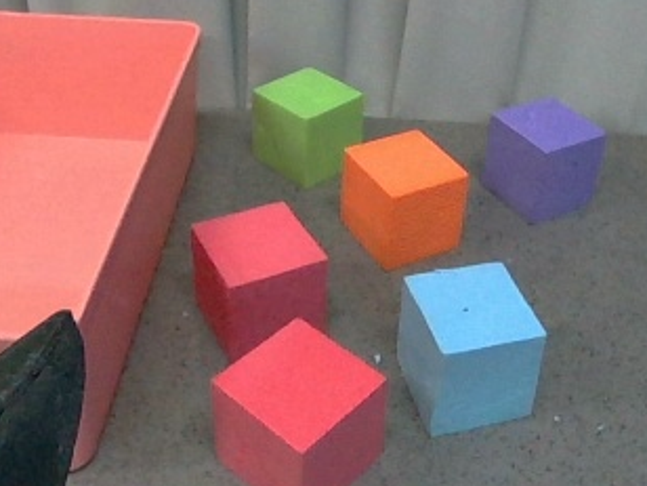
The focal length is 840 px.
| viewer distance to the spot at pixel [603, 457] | 43.8 centimetres. |
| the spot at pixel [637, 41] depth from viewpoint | 66.0 centimetres. |
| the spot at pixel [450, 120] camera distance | 72.0 centimetres. |
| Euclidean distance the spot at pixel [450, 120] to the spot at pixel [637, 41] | 16.6 centimetres. |
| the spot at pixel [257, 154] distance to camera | 65.7 centimetres. |
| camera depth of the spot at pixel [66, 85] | 64.2 centimetres. |
